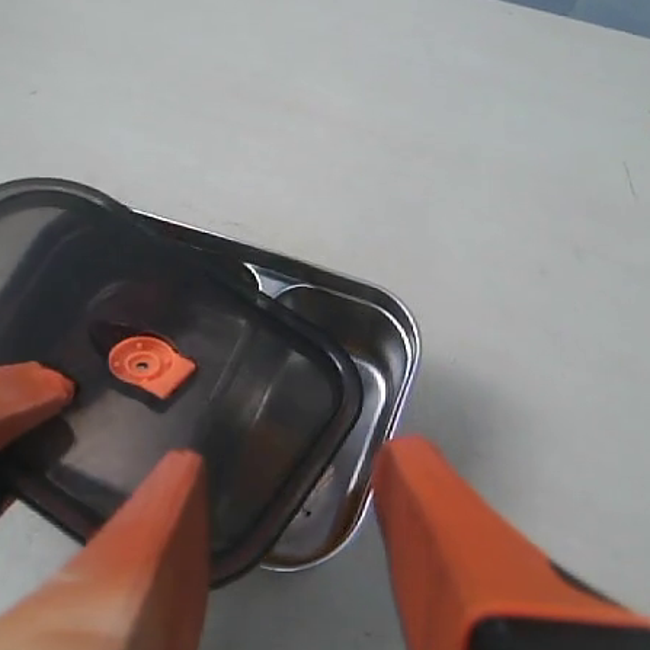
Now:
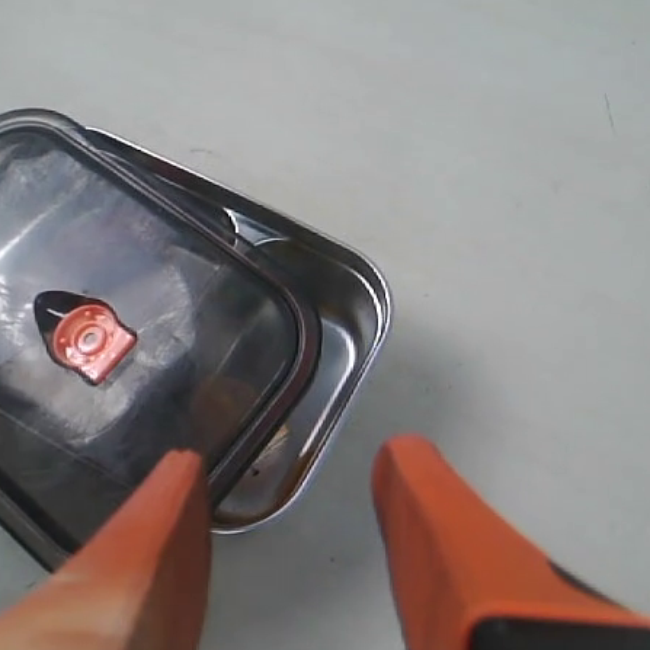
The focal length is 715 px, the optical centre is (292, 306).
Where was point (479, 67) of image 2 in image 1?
[496, 139]
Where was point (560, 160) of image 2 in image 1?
[580, 227]
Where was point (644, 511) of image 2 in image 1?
out of view
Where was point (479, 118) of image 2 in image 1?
[498, 188]
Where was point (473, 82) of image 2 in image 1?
[491, 153]
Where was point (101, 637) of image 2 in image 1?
on the gripper
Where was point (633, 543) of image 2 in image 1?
out of view
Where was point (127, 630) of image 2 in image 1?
on the gripper
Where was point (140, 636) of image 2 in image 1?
on the gripper
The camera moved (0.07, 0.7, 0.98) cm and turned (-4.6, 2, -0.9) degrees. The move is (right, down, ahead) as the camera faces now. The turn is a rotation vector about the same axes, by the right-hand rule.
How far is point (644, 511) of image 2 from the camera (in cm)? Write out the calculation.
Same point in image 1: out of view, so can't triangulate
Estimated depth ≈ 37.1 cm
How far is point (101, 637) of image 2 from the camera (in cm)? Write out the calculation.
Same point in image 1: it moves with the camera, so can't triangulate
Estimated depth ≈ 6.8 cm
